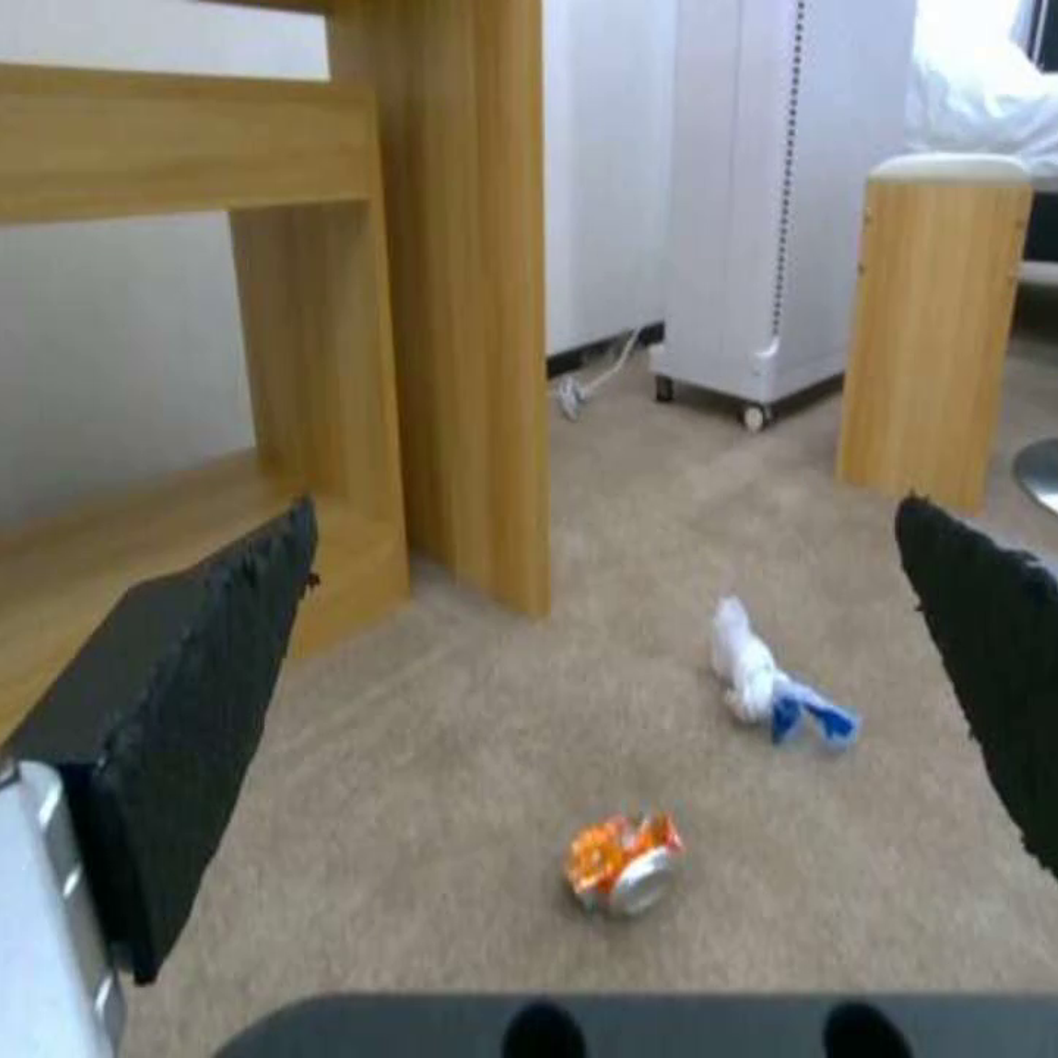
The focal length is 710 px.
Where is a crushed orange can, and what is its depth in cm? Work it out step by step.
Pixel: (622, 861)
Edges: (564, 866), (674, 863)
Span in the image = √((674 − 564)² + (866 − 863)²) = 110 px
True span ≈ 8.9 cm
Depth = focal length × true span / span in the image = 710 × 8.9 / 110 = 57.4 cm
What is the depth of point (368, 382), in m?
0.893
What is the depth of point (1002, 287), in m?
1.085
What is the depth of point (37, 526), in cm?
91.8
